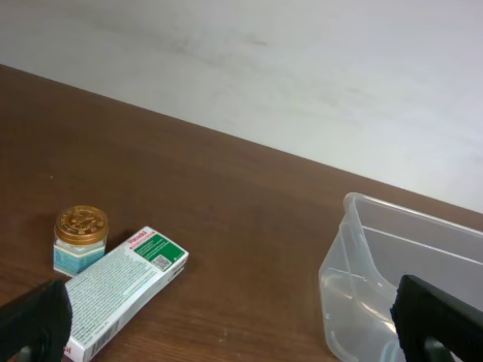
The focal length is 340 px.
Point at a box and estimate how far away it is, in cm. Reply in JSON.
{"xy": [116, 285], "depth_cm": 25.2}
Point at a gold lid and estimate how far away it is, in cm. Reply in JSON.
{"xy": [82, 222], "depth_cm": 26.6}
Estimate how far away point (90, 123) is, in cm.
52.1
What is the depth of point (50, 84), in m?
0.60
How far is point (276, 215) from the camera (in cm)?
44.8
